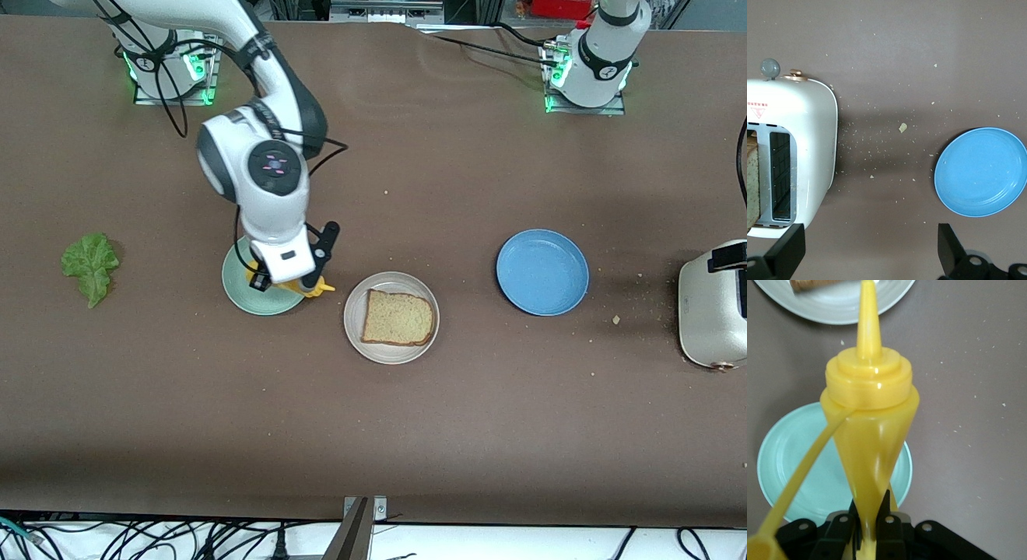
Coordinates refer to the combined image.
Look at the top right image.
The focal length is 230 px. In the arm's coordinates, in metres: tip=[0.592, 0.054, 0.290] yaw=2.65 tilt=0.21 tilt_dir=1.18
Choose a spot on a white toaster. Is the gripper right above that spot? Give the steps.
White toaster: pixel (809, 134)
Where the gripper would land: (877, 129)
Error right in the picture: about -0.084 m
Error up in the picture: about 0.036 m (measured in the arm's xy plane; from this camera angle, the point appears below the landing spot)
Picture right, in the arm's axes = (cos(yaw), sin(yaw)) = (cos(2.65), sin(2.65)) = (-0.882, 0.472)
Picture up, in the arm's axes = (-sin(yaw), cos(yaw)) = (-0.472, -0.882)
Move = error right * picture right + error up * picture up = -0.084 * (-0.882, 0.472) + 0.036 * (-0.472, -0.882) = (0.057, -0.071) m
New position = tip + move = (0.592, 0.054) + (0.057, -0.071) = (0.649, -0.017) m
Distance to move = sqrt(0.057^2 + (-0.071)^2) = 0.091 m
Lined up (within 0.02 m)? 0.091 >= 0.02, so no
